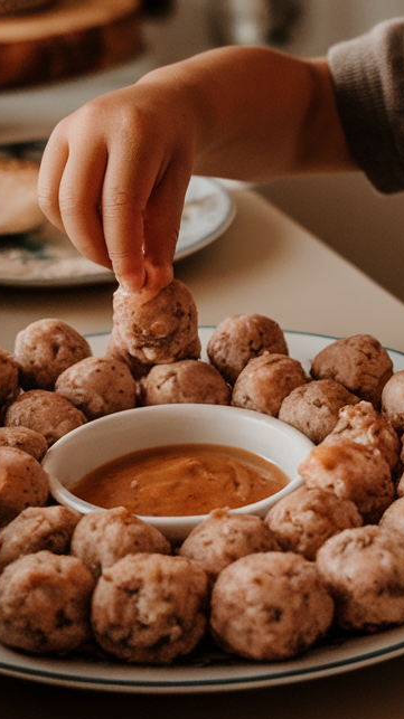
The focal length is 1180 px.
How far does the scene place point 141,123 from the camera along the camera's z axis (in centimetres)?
76

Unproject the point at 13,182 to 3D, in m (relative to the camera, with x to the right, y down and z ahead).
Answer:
(-0.17, -0.16, 1.07)

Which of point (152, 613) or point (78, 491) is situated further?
point (78, 491)

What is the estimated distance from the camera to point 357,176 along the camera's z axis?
130 centimetres

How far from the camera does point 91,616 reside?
0.48 metres

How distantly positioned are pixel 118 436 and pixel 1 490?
0.33ft

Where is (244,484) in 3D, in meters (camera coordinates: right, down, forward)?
(0.02, 0.06, 0.60)

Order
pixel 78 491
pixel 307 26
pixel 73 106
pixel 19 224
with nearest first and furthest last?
pixel 78 491 < pixel 19 224 < pixel 73 106 < pixel 307 26

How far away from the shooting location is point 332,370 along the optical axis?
0.67 m

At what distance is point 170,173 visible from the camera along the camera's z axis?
790mm

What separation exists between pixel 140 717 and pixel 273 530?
10 cm

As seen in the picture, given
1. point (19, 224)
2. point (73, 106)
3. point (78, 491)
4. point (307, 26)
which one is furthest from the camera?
point (307, 26)

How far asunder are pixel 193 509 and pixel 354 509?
0.09 m

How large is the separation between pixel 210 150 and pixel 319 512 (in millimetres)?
489

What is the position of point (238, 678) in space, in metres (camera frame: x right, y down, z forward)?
(0.01, 0.12, 0.46)

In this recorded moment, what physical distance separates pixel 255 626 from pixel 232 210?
62 centimetres

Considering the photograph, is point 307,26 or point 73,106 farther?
point 307,26

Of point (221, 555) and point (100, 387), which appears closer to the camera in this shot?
point (221, 555)

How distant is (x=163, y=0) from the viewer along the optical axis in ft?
8.24

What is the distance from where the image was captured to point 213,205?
107 centimetres

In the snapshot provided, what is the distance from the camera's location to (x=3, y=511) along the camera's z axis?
54 centimetres

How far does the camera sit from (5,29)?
5.57 feet

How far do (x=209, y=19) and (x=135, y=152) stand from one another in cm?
171
